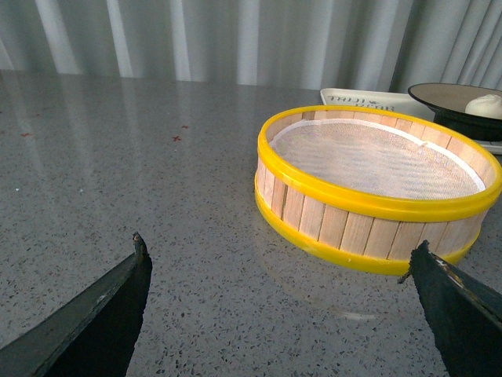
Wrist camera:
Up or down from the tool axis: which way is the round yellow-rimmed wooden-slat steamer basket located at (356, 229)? Down
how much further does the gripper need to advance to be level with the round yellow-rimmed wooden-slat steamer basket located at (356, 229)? Roughly 4.2 inches
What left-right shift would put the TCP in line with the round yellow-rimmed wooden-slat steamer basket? 2.7 inches right
